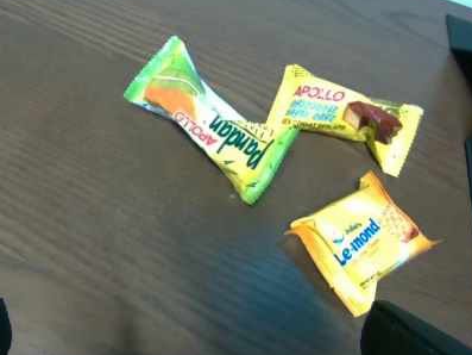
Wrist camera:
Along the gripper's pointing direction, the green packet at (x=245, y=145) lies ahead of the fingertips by sixteen centimetres.
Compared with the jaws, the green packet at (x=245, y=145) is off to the right.
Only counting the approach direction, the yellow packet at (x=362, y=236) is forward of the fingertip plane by eleven centimetres.
